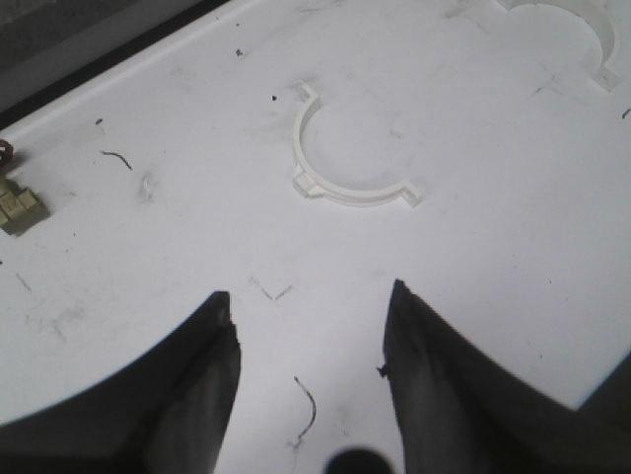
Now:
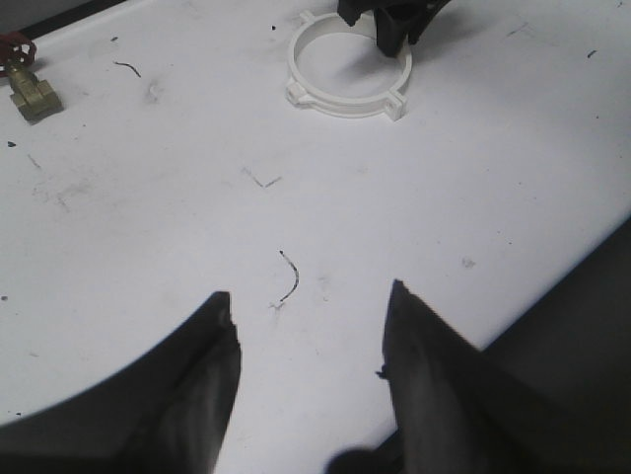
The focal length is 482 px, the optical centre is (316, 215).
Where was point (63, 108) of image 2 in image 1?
[49, 213]
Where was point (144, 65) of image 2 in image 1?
[135, 153]
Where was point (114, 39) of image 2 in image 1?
[99, 121]
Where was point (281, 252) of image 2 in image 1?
[296, 379]
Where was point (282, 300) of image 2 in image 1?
[300, 437]
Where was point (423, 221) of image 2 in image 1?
hidden
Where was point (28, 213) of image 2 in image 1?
[22, 348]
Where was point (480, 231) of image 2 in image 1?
[508, 343]
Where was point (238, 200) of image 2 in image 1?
[247, 319]
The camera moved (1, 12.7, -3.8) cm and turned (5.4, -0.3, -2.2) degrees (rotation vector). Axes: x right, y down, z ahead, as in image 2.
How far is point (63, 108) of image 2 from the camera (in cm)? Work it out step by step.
Same point in image 1: (49, 213)
Lens distortion: small
Corrected for the turn = (49, 213) rotated by (-5.4, 0.3, 2.2) degrees = (51, 248)
Shift in y = 248 - 108 = 140 px
Pixels from centre = 248 - 215 = 33 px
Depth = (focal length * move down - pixels from centre * move ahead) / shift = (482 * 12.7 - 33 * (-3.8)) / 140 = (6121.4 - (-125.4)) / 140 = 6246.8 / 140 = 44.6 cm
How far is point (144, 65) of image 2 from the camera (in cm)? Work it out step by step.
Same point in image 1: (135, 153)
Lens distortion: small
Corrected for the turn = (135, 153) rotated by (-5.4, 0.3, 2.2) degrees = (141, 192)
Shift in y = 192 - 65 = 127 px
Pixels from centre = 192 - 215 = -23 px
Depth = (focal length * move down - pixels from centre * move ahead) / shift = (482 * 12.7 - (-23) * (-3.8)) / 127 = (6121.4 - 87.4) / 127 = 6034 / 127 = 47.5 cm
